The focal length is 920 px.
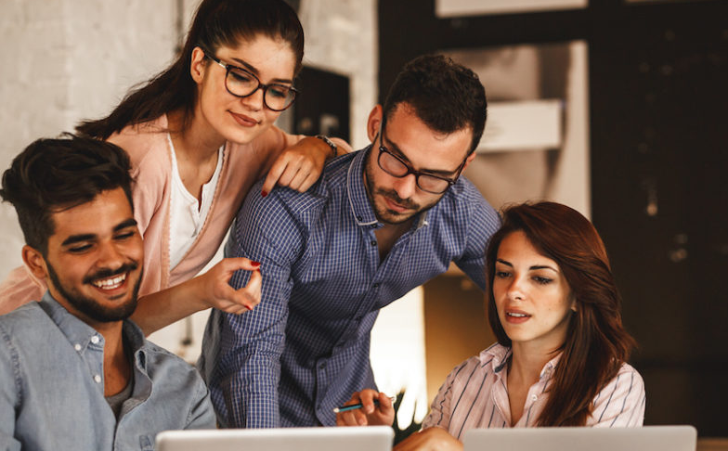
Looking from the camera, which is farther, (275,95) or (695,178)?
(695,178)

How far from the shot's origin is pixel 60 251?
1.68 meters

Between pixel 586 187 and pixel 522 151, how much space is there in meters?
0.36

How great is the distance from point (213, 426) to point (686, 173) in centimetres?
324

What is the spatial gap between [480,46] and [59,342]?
3.47 metres

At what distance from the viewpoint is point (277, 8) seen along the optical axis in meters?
2.06

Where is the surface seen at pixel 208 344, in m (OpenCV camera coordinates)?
(-0.41, 0.31, 2.41)

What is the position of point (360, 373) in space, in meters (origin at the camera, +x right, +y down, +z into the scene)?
(-0.01, 0.41, 2.51)

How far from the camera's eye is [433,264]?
236 cm

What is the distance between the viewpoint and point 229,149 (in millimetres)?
2270

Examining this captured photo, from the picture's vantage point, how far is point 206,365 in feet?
7.86

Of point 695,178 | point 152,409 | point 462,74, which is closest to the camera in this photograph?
point 152,409

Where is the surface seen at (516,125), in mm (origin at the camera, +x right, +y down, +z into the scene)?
(763, -498, 4617)

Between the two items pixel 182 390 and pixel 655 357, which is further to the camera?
pixel 655 357

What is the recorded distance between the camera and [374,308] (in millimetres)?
2372

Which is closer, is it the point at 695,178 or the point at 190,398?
the point at 190,398

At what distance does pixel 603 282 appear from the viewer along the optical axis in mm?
1996

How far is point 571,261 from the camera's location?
1.98 m

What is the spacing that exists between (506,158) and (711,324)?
1257mm

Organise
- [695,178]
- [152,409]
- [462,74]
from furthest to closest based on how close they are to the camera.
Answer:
[695,178] > [462,74] > [152,409]

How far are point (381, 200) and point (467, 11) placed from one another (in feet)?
9.47

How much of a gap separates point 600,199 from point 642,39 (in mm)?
801

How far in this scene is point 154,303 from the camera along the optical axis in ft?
6.67
